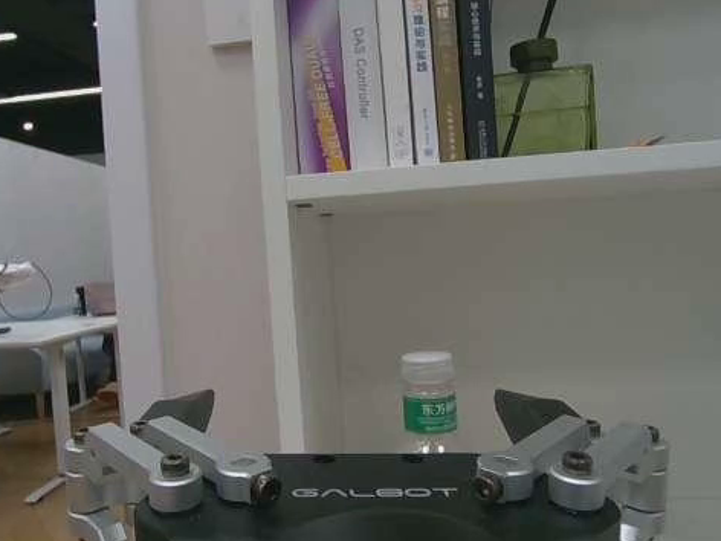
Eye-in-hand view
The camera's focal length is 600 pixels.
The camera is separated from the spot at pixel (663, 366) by 65.6 centimetres.
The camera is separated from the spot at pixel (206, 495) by 14.0 centimetres.
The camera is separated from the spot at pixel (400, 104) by 48.1 centimetres.
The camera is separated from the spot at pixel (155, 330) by 69.4 centimetres.
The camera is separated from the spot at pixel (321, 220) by 62.2 centimetres.
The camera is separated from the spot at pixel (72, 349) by 408.7 centimetres.
